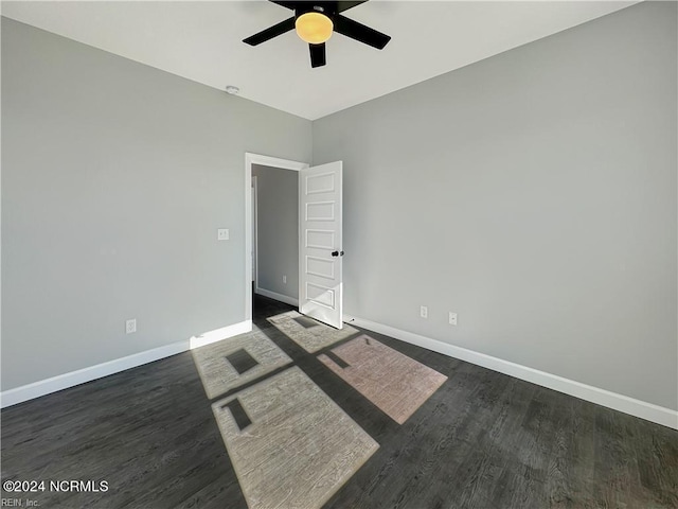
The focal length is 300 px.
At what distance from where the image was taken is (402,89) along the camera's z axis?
3248mm

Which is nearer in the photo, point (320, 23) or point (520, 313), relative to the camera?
point (320, 23)

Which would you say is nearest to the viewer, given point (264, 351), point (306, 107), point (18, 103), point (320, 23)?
point (320, 23)

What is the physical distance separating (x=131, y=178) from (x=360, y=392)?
2.76 m

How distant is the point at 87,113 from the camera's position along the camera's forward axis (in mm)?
2439

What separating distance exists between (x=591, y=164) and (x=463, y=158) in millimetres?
974

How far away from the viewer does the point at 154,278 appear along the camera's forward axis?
2.88m

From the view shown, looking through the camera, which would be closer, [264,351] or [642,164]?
[642,164]

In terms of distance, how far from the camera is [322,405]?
7.28 ft

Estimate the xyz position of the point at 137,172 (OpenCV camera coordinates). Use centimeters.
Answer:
(-186, -76, 272)

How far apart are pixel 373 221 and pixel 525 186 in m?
1.63

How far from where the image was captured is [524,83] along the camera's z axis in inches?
96.7

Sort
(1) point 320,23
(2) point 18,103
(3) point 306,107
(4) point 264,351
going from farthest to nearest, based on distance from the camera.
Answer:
(3) point 306,107
(4) point 264,351
(2) point 18,103
(1) point 320,23

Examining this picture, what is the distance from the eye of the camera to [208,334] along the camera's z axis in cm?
332

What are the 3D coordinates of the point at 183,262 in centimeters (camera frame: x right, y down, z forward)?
(-162, 8, 309)

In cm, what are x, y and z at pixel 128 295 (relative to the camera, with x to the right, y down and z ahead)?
(-194, 38, 273)

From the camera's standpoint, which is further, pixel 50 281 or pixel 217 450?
pixel 50 281

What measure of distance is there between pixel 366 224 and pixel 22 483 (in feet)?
10.9

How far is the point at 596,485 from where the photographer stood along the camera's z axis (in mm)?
1562

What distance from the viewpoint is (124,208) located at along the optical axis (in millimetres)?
2662

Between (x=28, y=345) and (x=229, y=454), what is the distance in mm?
1859

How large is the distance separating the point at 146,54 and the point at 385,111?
2364 mm

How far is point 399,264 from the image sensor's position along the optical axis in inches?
133
